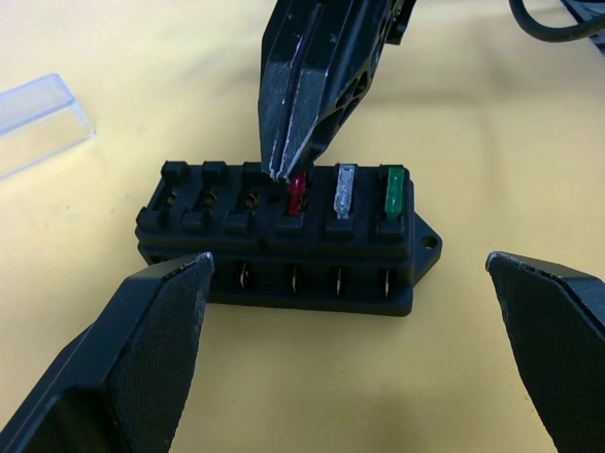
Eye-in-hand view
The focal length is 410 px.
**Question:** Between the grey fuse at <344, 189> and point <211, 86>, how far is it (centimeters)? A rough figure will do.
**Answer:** 14 centimetres.

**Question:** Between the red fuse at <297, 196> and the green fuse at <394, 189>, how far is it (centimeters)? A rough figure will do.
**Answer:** 3 centimetres.

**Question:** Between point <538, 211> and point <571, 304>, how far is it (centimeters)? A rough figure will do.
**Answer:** 10 centimetres.

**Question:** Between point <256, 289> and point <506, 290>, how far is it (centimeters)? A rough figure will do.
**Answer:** 8 centimetres.

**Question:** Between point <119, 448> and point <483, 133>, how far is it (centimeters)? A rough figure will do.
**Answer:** 19 centimetres.

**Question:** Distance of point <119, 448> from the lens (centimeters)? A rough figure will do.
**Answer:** 6 centimetres.

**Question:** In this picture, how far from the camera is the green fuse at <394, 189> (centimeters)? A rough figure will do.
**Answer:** 13 centimetres.

